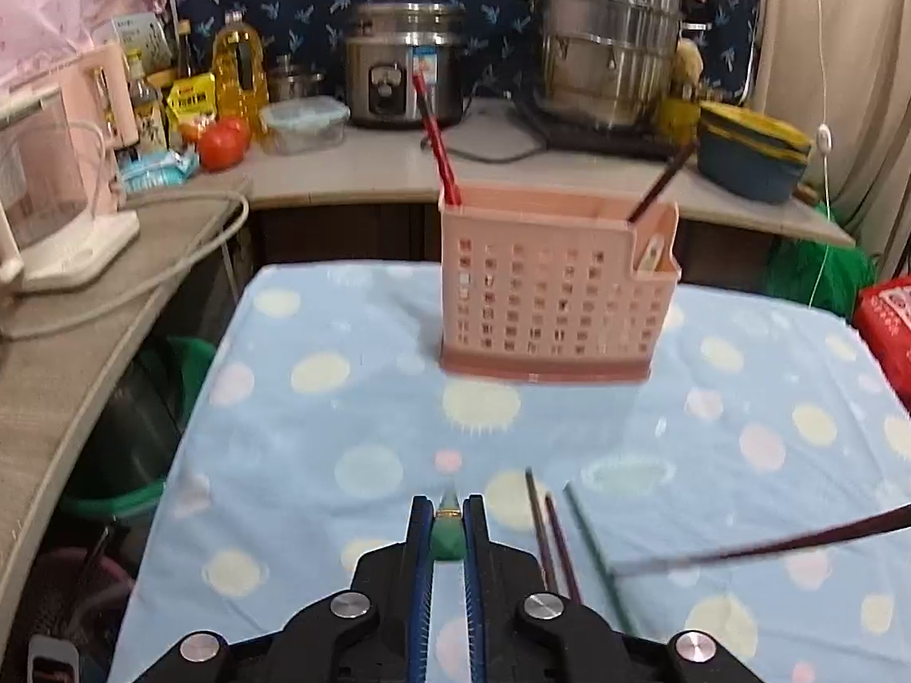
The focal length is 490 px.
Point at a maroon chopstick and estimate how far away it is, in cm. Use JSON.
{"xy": [781, 543], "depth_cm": 28.6}
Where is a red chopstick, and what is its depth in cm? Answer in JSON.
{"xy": [437, 142], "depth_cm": 34.4}
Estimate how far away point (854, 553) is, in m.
0.269
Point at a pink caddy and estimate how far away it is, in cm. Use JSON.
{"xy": [554, 294], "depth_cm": 35.8}
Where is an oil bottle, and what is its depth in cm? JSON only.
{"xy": [238, 71], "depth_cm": 76.3}
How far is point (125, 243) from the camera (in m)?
0.464
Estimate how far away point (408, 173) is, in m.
0.694
